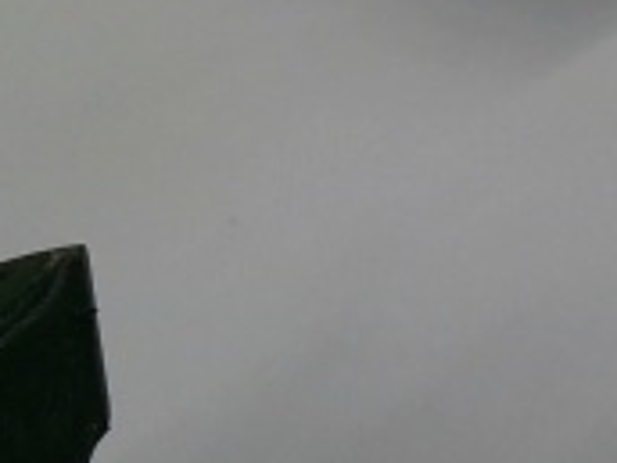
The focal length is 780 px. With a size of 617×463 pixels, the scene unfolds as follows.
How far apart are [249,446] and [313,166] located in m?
0.091

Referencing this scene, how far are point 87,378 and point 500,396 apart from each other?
113 millimetres

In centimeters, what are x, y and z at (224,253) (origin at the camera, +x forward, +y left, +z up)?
(22.2, 2.2, -0.6)

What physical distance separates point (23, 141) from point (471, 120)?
0.469 feet

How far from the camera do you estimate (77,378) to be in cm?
9.1

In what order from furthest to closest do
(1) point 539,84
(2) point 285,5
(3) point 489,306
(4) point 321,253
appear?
(2) point 285,5 > (1) point 539,84 > (4) point 321,253 > (3) point 489,306

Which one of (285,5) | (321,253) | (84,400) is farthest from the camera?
(285,5)

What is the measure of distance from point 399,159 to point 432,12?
3.04 inches

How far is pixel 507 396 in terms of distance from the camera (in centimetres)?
17.8

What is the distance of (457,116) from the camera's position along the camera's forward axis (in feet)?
0.806

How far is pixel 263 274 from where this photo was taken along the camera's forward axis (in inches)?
8.45

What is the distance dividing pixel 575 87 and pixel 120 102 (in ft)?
0.493

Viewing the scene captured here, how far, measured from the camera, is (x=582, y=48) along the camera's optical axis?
26.0 cm

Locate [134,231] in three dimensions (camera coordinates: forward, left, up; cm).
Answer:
(23.2, 4.8, 0.0)

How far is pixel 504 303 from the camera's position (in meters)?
0.196

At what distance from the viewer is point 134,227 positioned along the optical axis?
0.765ft

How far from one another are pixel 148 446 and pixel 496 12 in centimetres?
19.1

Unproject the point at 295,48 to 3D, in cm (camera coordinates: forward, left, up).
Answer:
(28.0, 0.3, 6.4)

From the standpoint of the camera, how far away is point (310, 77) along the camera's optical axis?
0.268 m

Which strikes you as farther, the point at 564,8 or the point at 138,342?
the point at 564,8

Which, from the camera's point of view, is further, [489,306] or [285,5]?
[285,5]

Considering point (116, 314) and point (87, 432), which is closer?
point (87, 432)

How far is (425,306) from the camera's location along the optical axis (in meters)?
0.199
